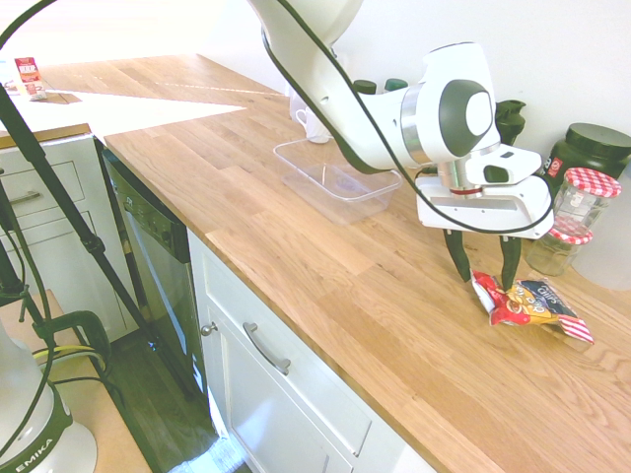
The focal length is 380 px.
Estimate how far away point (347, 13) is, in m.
0.299
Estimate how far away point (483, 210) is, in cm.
52.9
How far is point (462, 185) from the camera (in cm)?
51.2
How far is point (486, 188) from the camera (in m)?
0.499
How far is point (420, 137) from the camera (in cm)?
42.2
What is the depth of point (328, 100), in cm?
42.8
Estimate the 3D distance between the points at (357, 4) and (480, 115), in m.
0.200
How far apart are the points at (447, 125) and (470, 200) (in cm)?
17.5
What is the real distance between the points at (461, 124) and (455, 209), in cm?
18.9
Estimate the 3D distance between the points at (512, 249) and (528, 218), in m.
0.062
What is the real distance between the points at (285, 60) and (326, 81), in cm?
6.1
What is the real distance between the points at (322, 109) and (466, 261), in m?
0.354
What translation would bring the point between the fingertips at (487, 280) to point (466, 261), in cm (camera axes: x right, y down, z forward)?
-2.3, -2.8, 2.5
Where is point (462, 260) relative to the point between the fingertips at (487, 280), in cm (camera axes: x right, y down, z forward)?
-3.1, -3.0, 1.9
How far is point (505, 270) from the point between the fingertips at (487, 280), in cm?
5.1
